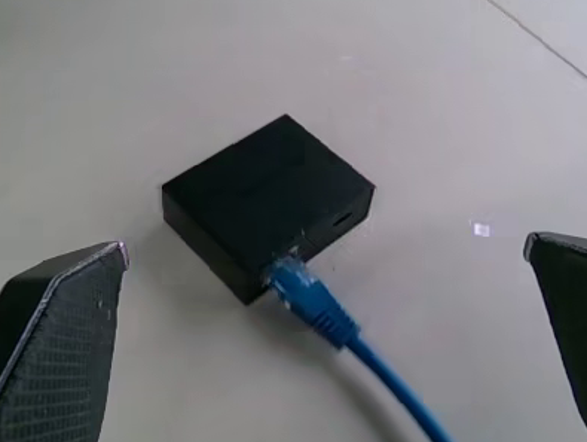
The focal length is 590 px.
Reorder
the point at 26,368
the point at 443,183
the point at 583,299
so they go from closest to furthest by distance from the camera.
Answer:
the point at 26,368
the point at 583,299
the point at 443,183

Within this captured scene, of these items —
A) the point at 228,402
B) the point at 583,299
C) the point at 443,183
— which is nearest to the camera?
the point at 583,299

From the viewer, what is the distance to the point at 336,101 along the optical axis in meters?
0.253

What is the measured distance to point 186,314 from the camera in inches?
7.26

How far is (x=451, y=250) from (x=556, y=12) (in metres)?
0.182

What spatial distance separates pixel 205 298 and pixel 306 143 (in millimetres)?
65

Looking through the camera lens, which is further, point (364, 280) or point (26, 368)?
point (364, 280)

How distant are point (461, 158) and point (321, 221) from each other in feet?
0.270

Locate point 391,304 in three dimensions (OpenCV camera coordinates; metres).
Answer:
(0.032, 0.027, 0.192)

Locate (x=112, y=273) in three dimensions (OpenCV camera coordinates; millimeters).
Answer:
(-29, 8, 94)

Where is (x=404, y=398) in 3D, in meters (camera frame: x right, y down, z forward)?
(0.032, 0.051, 0.168)

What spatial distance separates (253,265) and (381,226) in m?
0.060

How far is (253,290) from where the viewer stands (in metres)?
0.182

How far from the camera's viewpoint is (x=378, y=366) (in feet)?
0.567

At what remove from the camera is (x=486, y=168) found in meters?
0.238

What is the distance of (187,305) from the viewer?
0.612 ft

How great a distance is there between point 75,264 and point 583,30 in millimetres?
308

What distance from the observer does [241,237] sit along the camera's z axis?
0.180 m

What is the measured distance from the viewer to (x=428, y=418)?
0.164 metres

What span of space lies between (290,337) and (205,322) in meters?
0.027

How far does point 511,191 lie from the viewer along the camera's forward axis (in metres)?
0.231

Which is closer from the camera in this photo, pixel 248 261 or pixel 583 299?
pixel 583 299
